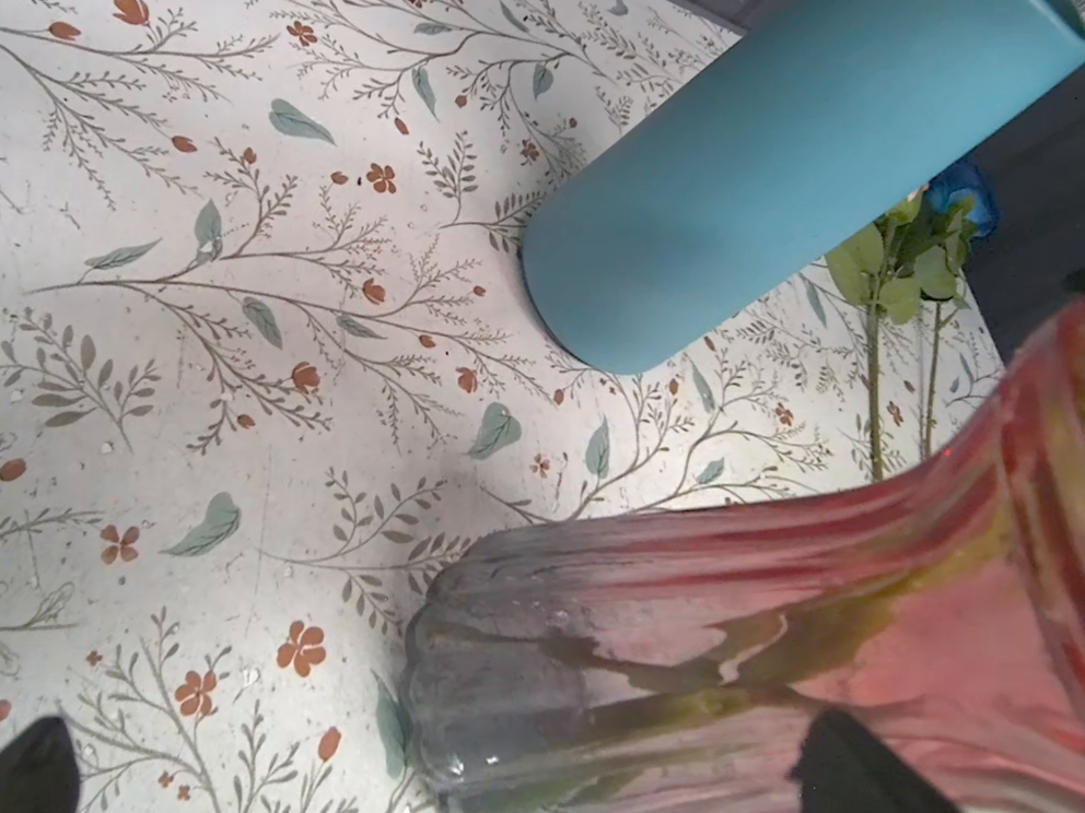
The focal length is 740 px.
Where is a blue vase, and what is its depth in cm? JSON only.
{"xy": [936, 31], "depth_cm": 22.8}
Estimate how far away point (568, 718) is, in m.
0.196
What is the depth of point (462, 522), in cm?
30.2
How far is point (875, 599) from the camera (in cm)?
13.9
